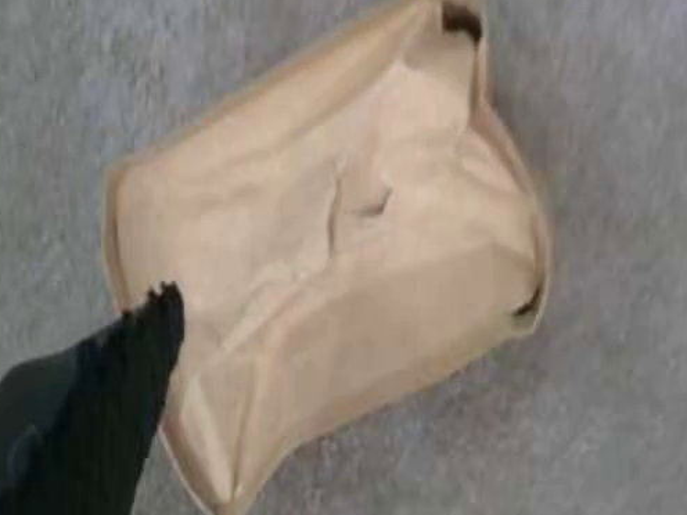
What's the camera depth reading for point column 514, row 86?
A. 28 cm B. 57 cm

A

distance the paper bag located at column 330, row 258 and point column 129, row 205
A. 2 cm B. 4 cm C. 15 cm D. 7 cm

D

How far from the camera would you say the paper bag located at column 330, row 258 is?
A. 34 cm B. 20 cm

B

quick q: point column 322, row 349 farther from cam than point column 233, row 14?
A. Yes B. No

B

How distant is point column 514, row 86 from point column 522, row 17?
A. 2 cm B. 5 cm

A

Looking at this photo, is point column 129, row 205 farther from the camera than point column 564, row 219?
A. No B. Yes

A

